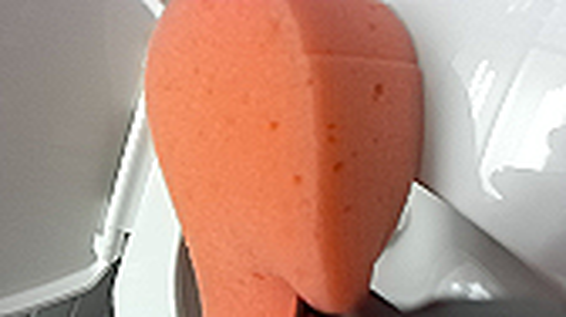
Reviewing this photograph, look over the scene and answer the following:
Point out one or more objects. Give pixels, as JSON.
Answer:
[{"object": "sponge", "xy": [288, 153]}]

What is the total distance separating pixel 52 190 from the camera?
27.0 centimetres

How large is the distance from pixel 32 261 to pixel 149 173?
14.5cm

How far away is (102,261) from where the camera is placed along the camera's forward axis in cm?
31.4

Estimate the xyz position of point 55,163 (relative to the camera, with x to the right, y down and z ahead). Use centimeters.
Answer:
(-19.7, 0.2, 26.2)

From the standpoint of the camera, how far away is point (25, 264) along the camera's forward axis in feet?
0.93

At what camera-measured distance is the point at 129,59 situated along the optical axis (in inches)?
10.09

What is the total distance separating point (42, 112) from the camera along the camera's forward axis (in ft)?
0.79

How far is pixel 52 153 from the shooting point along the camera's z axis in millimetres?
257

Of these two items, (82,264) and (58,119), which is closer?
(58,119)

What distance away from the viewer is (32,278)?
291mm

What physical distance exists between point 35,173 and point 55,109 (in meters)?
0.06

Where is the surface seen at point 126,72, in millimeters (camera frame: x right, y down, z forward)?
(-131, -78, 259)

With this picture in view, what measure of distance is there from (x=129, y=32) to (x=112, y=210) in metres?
0.17

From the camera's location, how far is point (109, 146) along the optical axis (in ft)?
0.91

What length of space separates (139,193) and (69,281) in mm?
125
